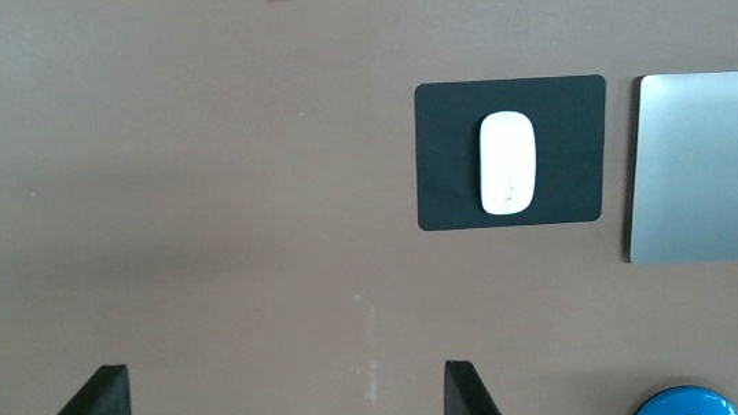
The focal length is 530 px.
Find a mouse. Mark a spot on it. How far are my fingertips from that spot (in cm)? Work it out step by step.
Where the fingertips would meet: at (289, 372), depth ≈ 16.4 cm
Mouse: at (506, 131), depth ≈ 56.8 cm
Forward = object depth - fingertip depth = 56.8 - 16.4 = 40.4 cm
Right of the fingertips ≈ 20.6 cm
Down from the fingertips ≈ -10.5 cm
Total distance = √(forward² + right² + down²) = √(40.4² + 20.6² + (-10.5)²) = 46.5 cm
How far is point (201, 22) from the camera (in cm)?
54.9
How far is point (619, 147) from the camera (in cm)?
58.3
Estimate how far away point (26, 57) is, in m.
0.55
